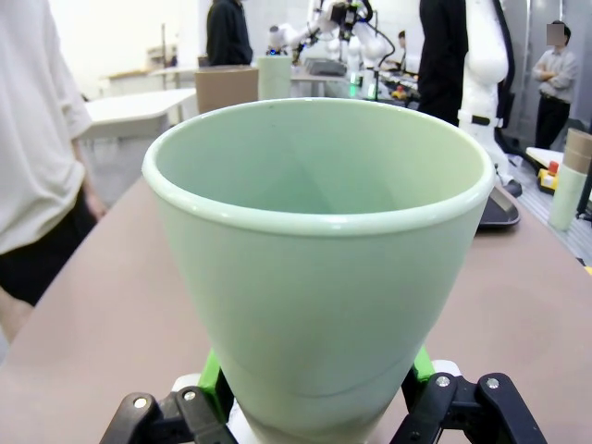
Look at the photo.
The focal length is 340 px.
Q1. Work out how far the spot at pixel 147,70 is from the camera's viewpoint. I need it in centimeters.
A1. 352.3 cm

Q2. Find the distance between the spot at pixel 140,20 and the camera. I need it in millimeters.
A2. 3575 mm

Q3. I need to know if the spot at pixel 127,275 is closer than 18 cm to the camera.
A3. no

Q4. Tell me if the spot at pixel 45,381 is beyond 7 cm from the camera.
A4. yes

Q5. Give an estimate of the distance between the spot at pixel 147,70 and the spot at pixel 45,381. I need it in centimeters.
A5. 422.5 cm

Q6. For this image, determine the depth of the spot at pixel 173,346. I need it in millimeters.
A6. 225 mm

